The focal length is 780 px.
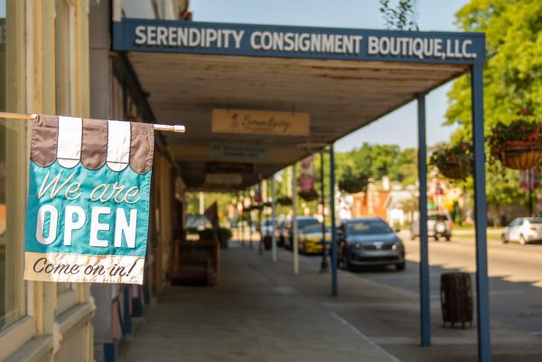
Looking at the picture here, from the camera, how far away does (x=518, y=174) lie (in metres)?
42.5

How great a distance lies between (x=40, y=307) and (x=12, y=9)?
69.6 inches

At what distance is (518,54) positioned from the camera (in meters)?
36.2

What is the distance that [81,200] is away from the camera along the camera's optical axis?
372 centimetres

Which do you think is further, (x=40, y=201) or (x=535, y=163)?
(x=535, y=163)

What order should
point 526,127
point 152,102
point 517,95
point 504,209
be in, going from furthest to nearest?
1. point 504,209
2. point 517,95
3. point 152,102
4. point 526,127

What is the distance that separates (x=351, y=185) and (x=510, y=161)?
925 cm

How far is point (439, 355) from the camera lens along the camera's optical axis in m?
9.05

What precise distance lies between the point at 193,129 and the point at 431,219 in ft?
109

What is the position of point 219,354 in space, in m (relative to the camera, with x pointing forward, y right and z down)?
(8.98, -0.58, 1.98)

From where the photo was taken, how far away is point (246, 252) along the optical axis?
36.6m

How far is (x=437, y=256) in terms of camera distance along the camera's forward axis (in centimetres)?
2989

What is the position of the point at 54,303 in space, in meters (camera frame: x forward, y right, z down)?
(5.04, -1.39, 0.79)

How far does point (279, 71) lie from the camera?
8984 mm

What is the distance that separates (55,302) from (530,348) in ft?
21.2

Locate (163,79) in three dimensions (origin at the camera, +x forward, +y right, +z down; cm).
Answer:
(971, -133, -126)

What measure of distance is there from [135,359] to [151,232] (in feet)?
14.0

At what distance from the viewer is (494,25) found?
39.2 m

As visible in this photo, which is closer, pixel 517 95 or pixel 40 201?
pixel 40 201

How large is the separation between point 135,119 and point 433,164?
4.59 m

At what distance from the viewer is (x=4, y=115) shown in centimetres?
347

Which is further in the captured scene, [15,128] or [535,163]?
[535,163]

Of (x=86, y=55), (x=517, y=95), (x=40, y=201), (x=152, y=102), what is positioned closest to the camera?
(x=40, y=201)
